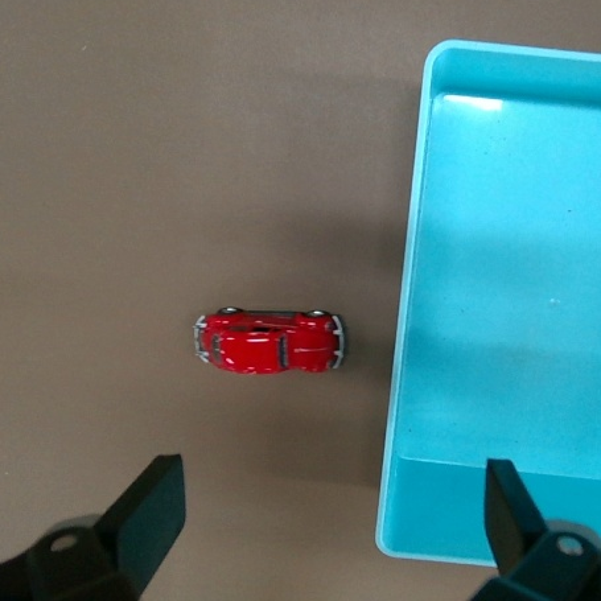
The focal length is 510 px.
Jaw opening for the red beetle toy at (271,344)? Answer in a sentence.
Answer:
In reality, the red beetle toy at (271,344) is 5.0 cm wide.
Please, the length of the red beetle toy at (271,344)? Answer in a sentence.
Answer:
At full length, the red beetle toy at (271,344) measures close to 11.9 cm.
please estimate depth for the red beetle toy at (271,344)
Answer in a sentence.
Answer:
The camera's distance to the red beetle toy at (271,344) comes out to 37.8 cm.
